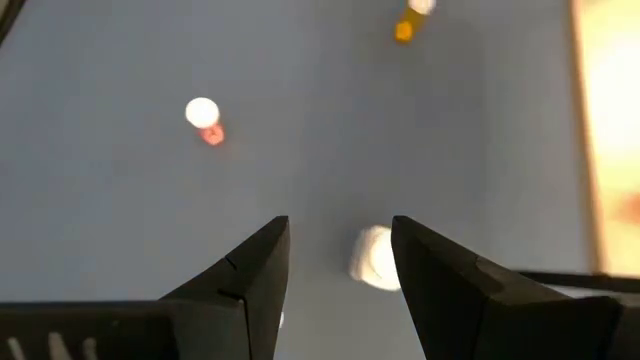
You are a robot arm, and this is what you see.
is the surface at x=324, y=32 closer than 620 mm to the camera Yes
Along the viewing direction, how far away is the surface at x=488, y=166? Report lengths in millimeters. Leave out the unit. 376
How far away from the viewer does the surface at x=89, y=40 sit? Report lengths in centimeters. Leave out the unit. 34.9
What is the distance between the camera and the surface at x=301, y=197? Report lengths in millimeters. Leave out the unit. 339
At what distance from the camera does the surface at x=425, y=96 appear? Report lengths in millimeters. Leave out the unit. 388
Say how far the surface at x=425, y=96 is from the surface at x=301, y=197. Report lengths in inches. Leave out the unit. 7.6
